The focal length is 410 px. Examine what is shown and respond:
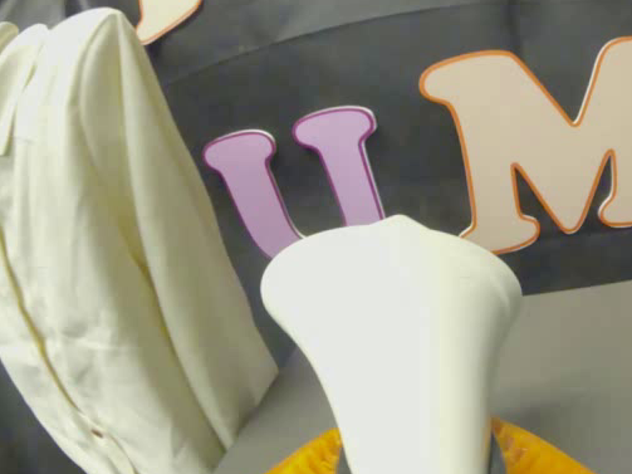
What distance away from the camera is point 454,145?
461 millimetres

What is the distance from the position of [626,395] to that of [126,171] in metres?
0.416

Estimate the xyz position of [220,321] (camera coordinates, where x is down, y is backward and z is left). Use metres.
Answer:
(0.077, -0.324, 0.082)

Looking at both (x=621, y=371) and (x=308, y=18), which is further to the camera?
(x=308, y=18)

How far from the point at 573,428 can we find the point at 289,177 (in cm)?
48.1

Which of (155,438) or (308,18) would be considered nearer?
(155,438)

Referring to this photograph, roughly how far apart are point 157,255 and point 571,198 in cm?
45.9

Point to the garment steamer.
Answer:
[401,375]

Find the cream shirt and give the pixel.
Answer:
(81, 262)

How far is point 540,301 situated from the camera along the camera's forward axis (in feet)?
1.270

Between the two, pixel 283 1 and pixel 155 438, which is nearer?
pixel 155 438

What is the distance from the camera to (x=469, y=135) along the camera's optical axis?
44.7cm

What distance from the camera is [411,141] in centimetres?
47.9

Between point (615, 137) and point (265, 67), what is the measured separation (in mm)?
467

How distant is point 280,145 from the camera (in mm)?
548

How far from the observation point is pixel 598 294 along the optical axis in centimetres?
35.8

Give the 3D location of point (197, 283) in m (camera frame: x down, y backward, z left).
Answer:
(0.040, -0.308, 0.095)

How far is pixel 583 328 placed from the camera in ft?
1.030

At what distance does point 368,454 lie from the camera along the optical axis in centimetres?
9.7
